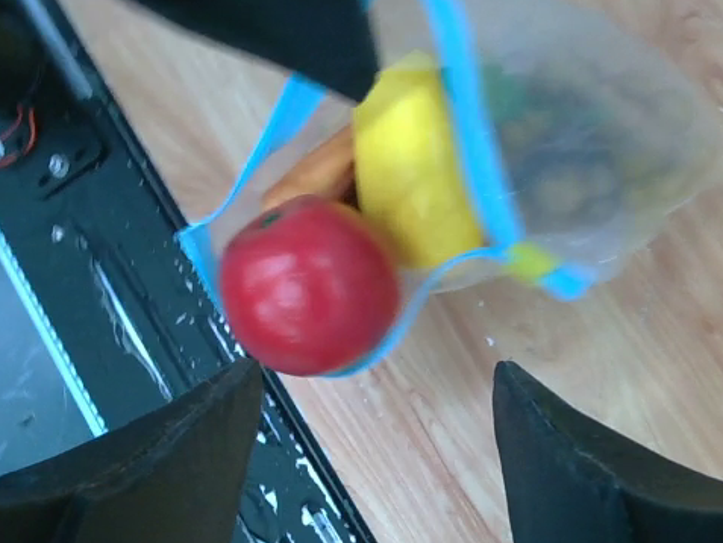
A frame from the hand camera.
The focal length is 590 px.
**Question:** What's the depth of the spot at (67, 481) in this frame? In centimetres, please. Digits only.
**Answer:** 7.6

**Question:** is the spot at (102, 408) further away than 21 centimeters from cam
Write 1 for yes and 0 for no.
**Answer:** 1

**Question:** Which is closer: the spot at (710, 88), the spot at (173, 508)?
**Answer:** spot at (173, 508)

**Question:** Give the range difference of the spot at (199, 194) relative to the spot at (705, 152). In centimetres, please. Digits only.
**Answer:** 7.1

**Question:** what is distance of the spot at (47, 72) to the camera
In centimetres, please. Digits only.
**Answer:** 48.0

